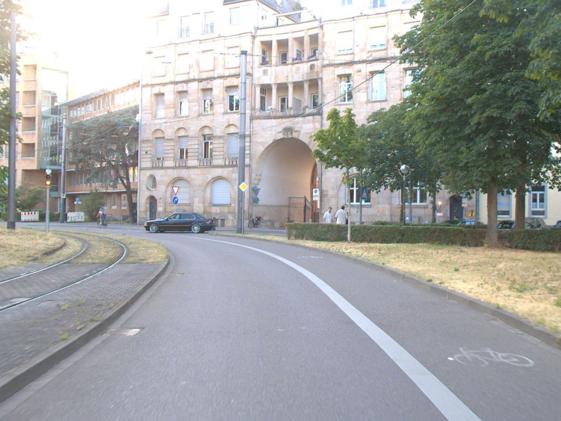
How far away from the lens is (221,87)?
195ft

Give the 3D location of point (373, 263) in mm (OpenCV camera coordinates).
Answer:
(3052, 1631, 20578)

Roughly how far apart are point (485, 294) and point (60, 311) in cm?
787

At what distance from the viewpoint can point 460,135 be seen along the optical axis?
22.2 metres

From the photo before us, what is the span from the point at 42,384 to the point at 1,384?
0.37 metres

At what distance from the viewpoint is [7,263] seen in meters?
19.1

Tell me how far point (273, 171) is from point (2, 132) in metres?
30.0

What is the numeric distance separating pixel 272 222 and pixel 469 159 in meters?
40.3

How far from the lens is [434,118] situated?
72.6 feet

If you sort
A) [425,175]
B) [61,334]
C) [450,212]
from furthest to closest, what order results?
[450,212] → [425,175] → [61,334]

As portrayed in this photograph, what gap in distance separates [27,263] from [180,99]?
44.7 metres

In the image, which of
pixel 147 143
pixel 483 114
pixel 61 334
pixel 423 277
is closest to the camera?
pixel 61 334

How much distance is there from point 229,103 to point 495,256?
135 feet

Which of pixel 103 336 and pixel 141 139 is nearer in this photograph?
pixel 103 336

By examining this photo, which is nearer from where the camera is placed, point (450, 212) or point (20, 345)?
point (20, 345)

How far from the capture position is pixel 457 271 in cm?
1662

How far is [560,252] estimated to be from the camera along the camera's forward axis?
21.2m

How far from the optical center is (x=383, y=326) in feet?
32.0

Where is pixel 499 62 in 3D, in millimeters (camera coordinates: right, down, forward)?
(6881, -4437, 19571)

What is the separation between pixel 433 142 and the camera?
75.8 ft

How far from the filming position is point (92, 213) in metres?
73.0

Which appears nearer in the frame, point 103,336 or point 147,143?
point 103,336

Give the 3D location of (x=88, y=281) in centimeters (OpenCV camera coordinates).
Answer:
(-484, 172, 1615)
